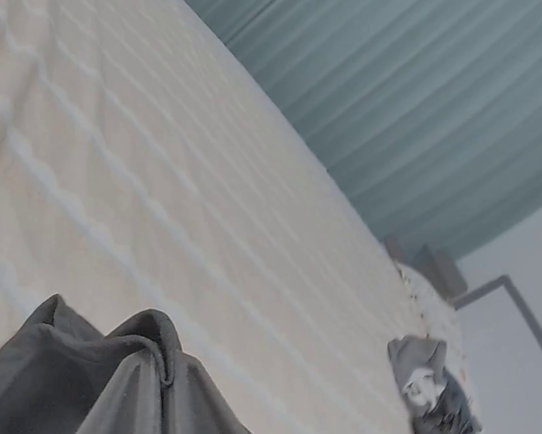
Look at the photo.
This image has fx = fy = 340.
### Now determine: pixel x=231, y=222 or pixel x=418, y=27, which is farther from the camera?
pixel x=418, y=27

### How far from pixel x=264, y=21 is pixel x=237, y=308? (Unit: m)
1.46 m

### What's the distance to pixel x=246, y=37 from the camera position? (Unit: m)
1.45 m

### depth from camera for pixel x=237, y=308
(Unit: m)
0.33 m

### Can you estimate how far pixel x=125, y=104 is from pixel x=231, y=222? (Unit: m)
0.19 m

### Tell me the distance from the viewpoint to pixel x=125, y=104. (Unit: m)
0.33 m

